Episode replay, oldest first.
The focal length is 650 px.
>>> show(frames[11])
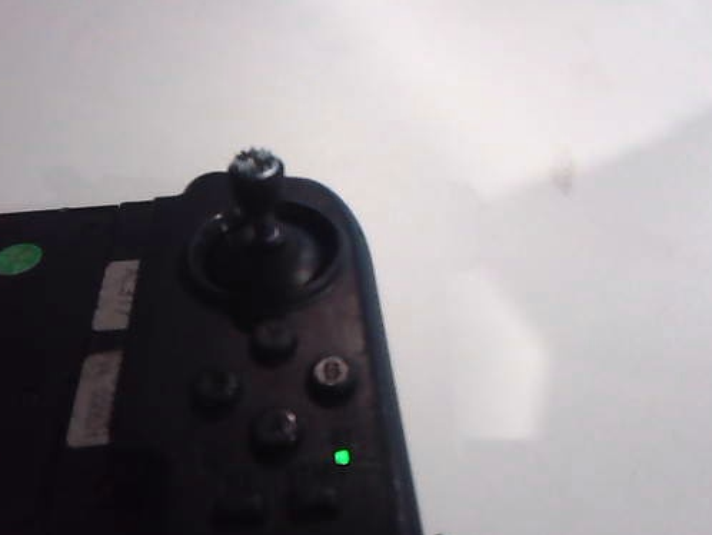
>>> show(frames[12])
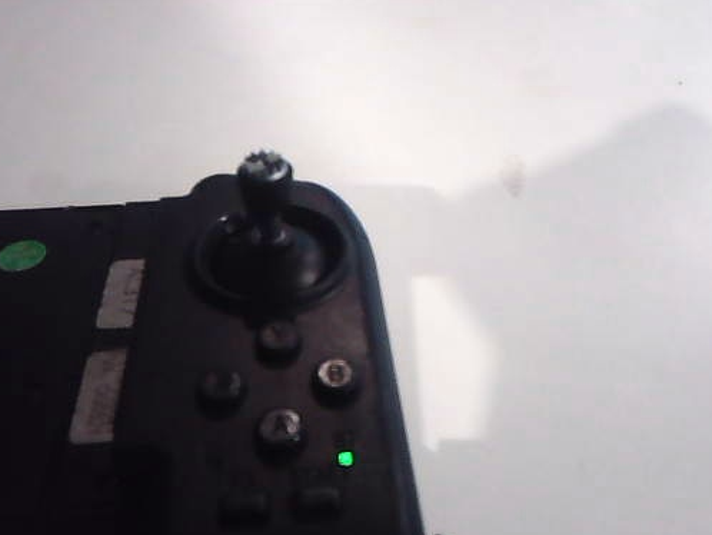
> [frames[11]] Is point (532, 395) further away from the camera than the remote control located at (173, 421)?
Yes.
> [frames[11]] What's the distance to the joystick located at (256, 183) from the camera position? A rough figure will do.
Approximately 4 inches.
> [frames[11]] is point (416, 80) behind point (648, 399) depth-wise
Yes.
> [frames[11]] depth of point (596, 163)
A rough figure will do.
Approximately 8 inches.
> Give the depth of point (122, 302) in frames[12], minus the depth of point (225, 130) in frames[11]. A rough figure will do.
-3 inches.
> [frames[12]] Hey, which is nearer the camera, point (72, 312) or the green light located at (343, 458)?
The green light located at (343, 458).
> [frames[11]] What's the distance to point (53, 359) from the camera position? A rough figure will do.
Approximately 5 inches.
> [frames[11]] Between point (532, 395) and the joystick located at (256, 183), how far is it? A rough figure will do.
Approximately 3 inches.
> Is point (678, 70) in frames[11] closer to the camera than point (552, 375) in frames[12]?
No.
